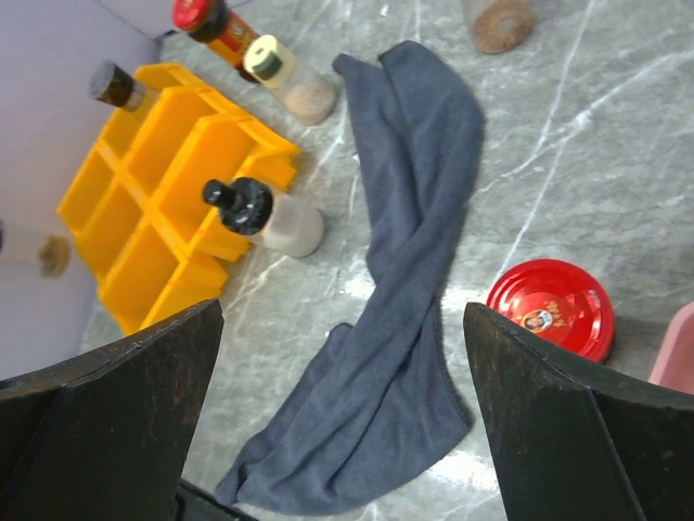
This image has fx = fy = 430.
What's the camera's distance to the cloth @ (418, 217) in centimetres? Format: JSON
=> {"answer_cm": 42.2}
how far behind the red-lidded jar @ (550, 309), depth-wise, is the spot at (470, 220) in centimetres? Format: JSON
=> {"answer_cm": 18.0}
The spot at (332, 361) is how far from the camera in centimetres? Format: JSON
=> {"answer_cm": 44.6}
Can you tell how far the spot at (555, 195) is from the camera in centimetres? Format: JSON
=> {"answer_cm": 37.3}
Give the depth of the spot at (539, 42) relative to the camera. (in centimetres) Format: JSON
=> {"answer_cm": 41.4}
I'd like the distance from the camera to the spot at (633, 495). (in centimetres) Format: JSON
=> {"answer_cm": 6.0}
